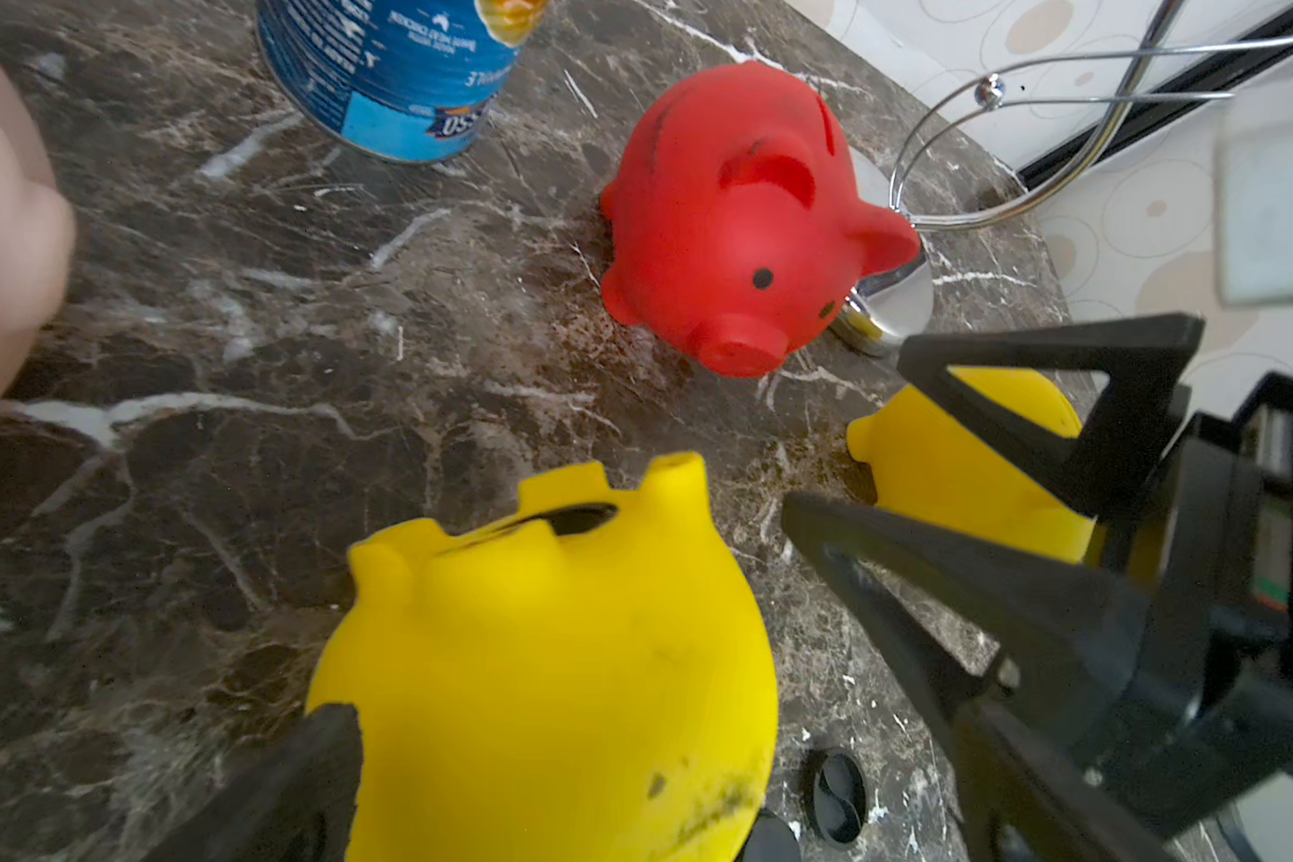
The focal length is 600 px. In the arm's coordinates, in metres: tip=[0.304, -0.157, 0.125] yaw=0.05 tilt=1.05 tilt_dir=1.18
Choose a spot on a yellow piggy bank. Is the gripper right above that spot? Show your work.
Yellow piggy bank: at (545, 699)
Where the gripper would land: (571, 729)
Gap right in the image: about -0.005 m
Gap up in the image: about 0.005 m
Image right, in the arm's axes = (cos(yaw), sin(yaw)) = (cos(0.05), sin(0.05)) = (0.999, 0.050)
Image up, in the arm's axes = (-sin(yaw), cos(yaw)) = (-0.050, 0.999)
Move = gap right * image right + gap up * image up = -0.005 * (0.999, 0.050) + 0.005 * (-0.050, 0.999) = (-0.005, 0.005) m
Target = tip + move = (0.304, -0.157) + (-0.005, 0.005) = (0.299, -0.152) m
Distance to move = sqrt((-0.005)^2 + 0.005^2) = 0.007 m
Lined up (within 0.02 m)? 0.007 < 0.02, so yes
